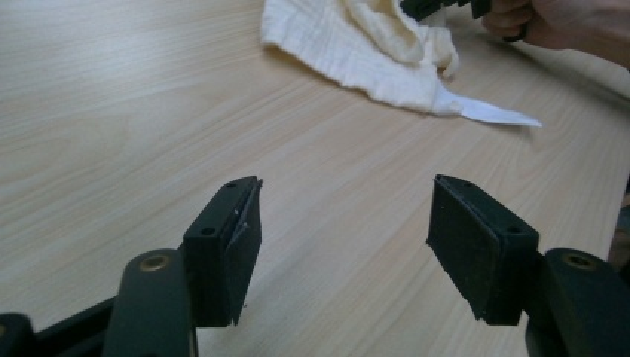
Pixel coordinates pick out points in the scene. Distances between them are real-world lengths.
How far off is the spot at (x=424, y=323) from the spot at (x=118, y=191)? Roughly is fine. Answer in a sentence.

The straight-line distance between the spot at (x=118, y=191) and the spot at (x=424, y=323) is 16 centimeters.

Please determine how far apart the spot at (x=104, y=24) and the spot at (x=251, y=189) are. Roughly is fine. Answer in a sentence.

The distance separating the spot at (x=104, y=24) and the spot at (x=251, y=189) is roughly 21 centimeters.

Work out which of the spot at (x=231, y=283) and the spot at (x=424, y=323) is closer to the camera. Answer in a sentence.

Of the spot at (x=231, y=283) and the spot at (x=424, y=323), the shallower in depth is the spot at (x=231, y=283).

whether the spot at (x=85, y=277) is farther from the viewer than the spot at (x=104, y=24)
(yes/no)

no

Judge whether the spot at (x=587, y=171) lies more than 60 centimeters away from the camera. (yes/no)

no

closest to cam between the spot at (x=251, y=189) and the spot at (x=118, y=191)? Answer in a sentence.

Comparing how far the spot at (x=251, y=189) and the spot at (x=118, y=191) are from the camera, the nearer is the spot at (x=251, y=189).

